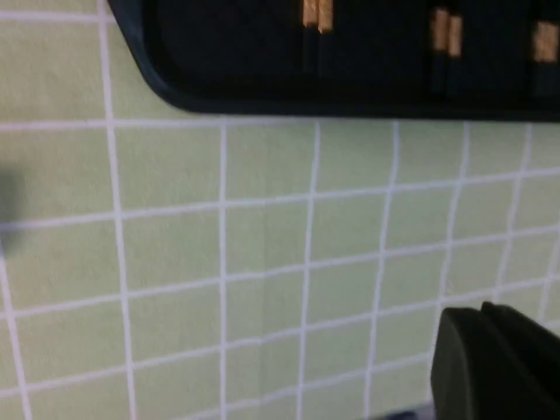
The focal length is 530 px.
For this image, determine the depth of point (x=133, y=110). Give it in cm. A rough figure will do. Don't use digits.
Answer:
Twenty-two centimetres
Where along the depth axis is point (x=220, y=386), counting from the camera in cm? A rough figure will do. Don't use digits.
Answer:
Twenty-nine centimetres
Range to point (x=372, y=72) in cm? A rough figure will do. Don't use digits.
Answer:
Twenty-six centimetres
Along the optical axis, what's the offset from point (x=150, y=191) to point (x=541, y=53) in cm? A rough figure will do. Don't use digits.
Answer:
Seven centimetres
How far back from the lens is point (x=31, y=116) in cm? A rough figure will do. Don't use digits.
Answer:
Twenty-one centimetres
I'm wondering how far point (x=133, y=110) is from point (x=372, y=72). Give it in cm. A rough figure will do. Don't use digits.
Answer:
Twelve centimetres
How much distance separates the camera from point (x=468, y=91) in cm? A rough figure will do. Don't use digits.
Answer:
Twenty-nine centimetres
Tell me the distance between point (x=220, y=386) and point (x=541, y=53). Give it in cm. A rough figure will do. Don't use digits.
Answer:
Twenty-six centimetres
